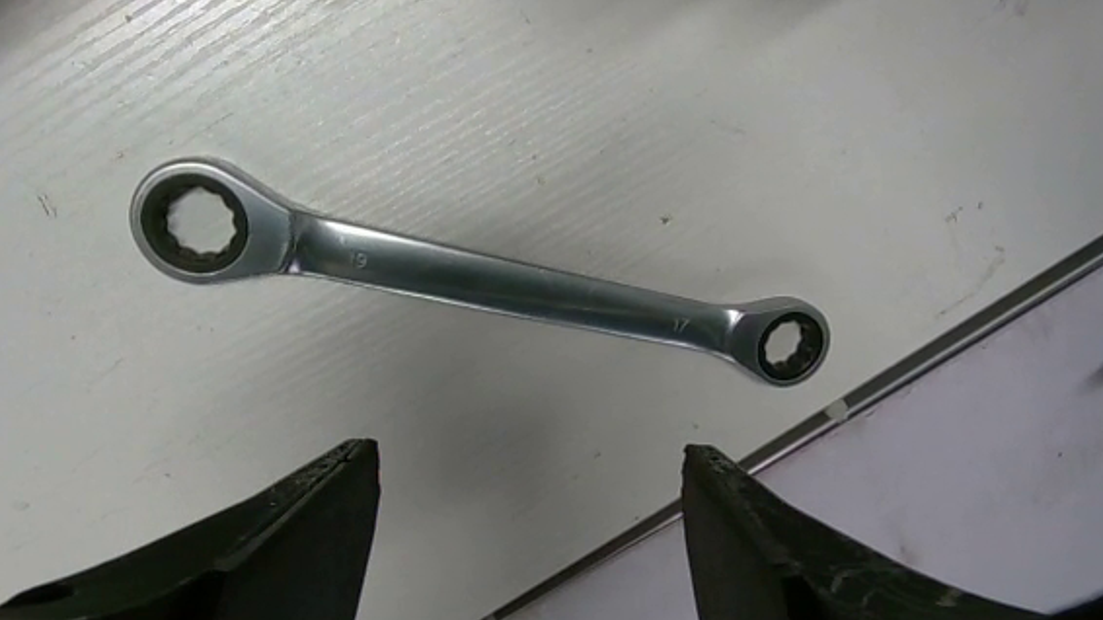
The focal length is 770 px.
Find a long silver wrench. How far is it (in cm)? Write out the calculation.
Position in the image: (480, 275)
Edges: (132, 209), (828, 331)
Apparent size = √((828 − 132)² + (331 − 209)²) = 707 px
True size ≈ 23.0 cm
Distance = focal length × true size / apparent size = 770 × 23.0 / 707 = 25.0 cm
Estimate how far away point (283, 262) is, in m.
0.230
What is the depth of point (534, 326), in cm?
26.2
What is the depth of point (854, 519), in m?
0.321
